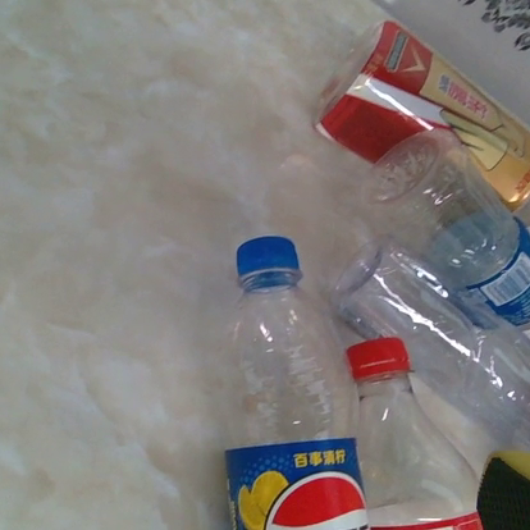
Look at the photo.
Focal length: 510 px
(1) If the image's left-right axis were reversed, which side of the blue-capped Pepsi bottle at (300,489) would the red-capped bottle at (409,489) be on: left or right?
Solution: left
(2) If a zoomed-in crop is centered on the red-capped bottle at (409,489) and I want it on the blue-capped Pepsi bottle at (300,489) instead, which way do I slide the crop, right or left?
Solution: left
